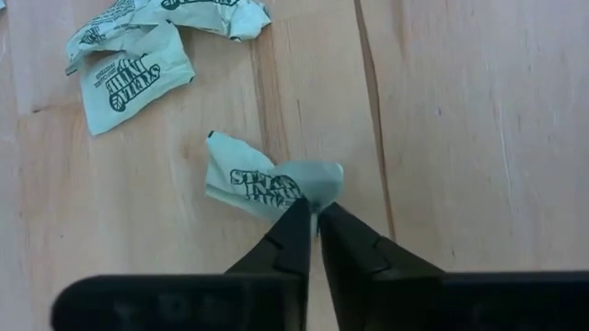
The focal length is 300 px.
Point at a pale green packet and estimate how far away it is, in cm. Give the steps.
Pixel: (133, 76)
Edges: (118, 52), (146, 104)
Span in pixels = sqrt((146 - 118)^2 + (104 - 52)^2) = 59 px
Physical span ≈ 2.6 cm
Depth = focal length * physical span / span in pixels = 300 * 2.6 / 59 = 13.2 cm
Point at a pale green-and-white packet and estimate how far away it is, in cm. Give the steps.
Pixel: (260, 188)
Edges: (208, 167), (334, 199)
Span in pixels = sqrt((334 - 208)^2 + (199 - 167)^2) = 130 px
Physical span ≈ 5.2 cm
Depth = focal length * physical span / span in pixels = 300 * 5.2 / 130 = 12.0 cm
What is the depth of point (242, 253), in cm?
12.1
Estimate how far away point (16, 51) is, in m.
0.155
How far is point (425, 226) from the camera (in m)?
0.104
